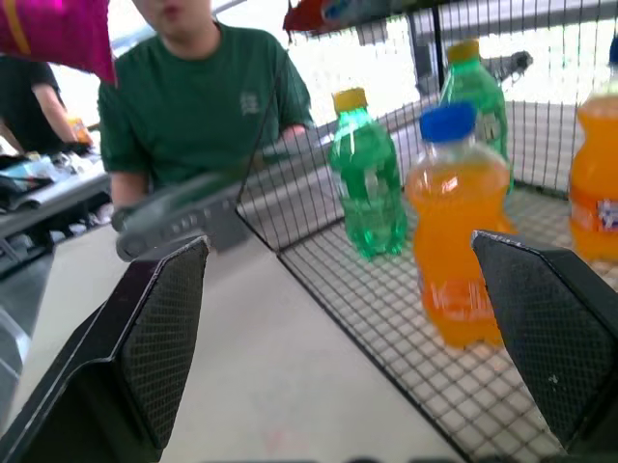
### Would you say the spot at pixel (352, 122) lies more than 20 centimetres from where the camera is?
Yes

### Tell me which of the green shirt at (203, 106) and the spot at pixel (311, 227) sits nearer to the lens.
The spot at pixel (311, 227) is the nearer one.

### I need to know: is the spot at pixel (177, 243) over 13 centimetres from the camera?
No

